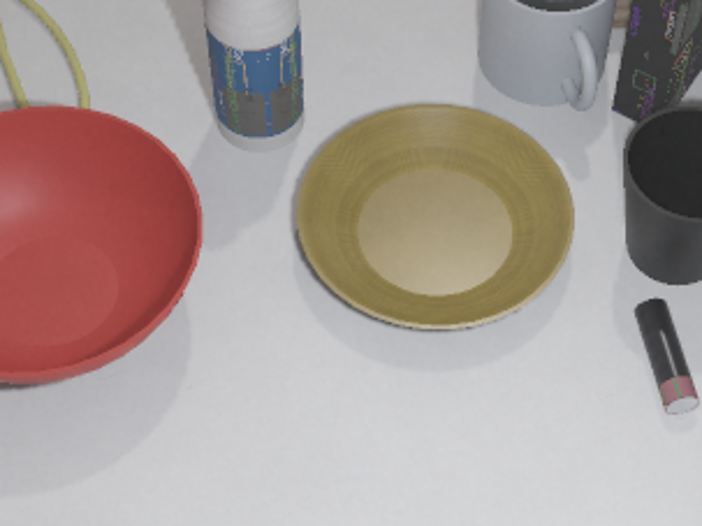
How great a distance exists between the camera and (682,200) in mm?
1057

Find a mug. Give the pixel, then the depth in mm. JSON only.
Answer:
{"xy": [538, 40], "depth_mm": 1062}

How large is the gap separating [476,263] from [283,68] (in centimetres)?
16.9

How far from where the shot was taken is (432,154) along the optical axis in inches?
42.60

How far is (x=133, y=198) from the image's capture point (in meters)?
1.04

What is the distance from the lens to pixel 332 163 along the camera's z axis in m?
1.06

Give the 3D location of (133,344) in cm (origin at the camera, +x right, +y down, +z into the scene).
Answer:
(-12.1, 4.5, 94.4)

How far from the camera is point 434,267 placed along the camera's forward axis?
1037 millimetres

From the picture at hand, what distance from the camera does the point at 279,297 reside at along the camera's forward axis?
1.03 meters

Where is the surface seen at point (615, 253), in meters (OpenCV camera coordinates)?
(0.167, -0.006, 1.047)

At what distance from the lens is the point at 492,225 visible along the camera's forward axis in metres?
1.05

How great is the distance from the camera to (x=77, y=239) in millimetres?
1051
